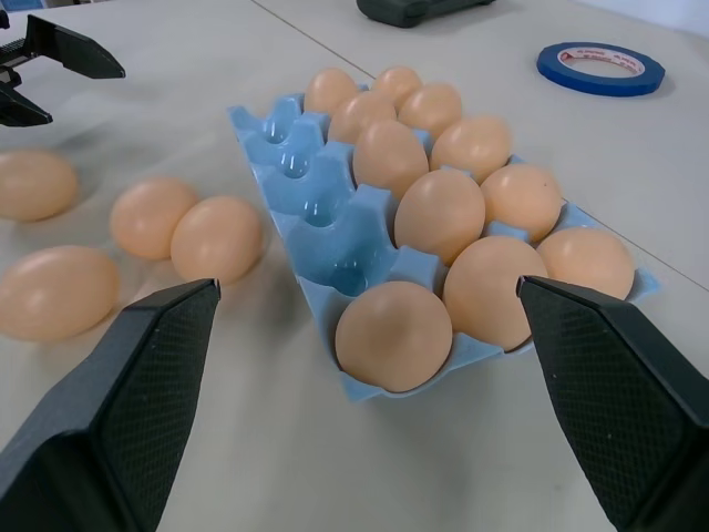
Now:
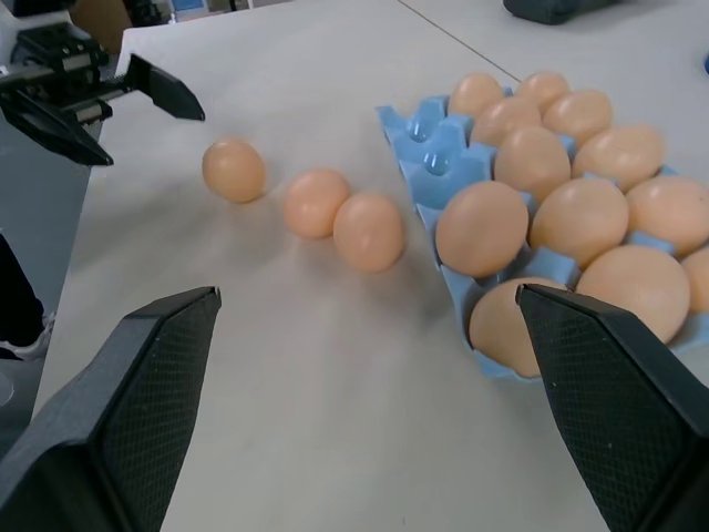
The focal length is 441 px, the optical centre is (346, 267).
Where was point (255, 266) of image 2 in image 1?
hidden
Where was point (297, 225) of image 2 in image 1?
[132, 245]
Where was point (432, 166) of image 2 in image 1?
[290, 168]
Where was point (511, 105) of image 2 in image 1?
[365, 100]
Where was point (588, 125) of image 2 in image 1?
[441, 119]
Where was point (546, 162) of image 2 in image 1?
[403, 156]
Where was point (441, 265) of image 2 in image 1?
[298, 276]
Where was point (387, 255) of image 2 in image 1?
[241, 270]
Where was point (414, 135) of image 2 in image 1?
[271, 137]
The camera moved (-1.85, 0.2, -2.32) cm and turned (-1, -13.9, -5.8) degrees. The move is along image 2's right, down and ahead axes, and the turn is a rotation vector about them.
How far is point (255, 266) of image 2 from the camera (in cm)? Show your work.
Match in image 1: hidden, so can't triangulate
Estimated depth ~ 27.1 cm
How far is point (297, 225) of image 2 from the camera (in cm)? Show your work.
Match in image 1: (132, 245)
Lens distortion: small
With the camera's turn undone = (132, 245) rotated by (1, 13.9, 5.8) degrees = (255, 225)
Disparity in x = 255 - 297 = -42 px
Pixels from centre = 255 - 346 = -91 px
Depth = (focal length * move right - pixels from centre * move ahead) / disparity = (441 * (-1.85) - (-91) * (-2.32)) / (-42) = (-815.85 - 211.12) / (-42) = -1026.97 / (-42) = 24.5 cm
